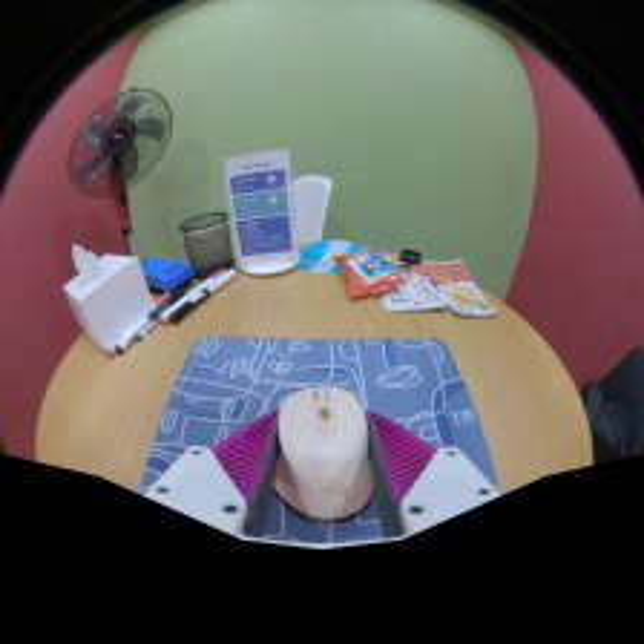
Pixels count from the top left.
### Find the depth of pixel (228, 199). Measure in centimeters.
33.9

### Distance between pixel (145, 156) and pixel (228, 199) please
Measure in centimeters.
68.0

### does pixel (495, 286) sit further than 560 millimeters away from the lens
yes

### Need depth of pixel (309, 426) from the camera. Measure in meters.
0.129

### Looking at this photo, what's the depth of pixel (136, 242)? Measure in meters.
1.130

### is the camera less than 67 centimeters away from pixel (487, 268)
no

